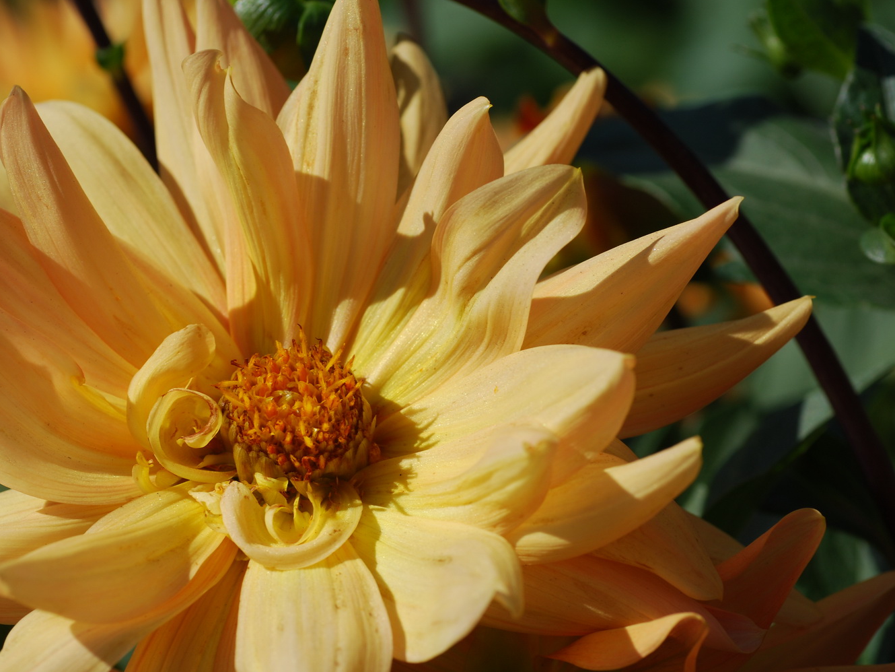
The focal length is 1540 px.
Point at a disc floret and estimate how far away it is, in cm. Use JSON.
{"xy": [297, 414], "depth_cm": 17.9}
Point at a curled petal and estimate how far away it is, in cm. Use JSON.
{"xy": [273, 530], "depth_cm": 16.8}
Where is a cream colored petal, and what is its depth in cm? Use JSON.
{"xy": [256, 198], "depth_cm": 17.3}
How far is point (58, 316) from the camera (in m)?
0.169
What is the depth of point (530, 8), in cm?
17.9
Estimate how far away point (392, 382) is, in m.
0.183
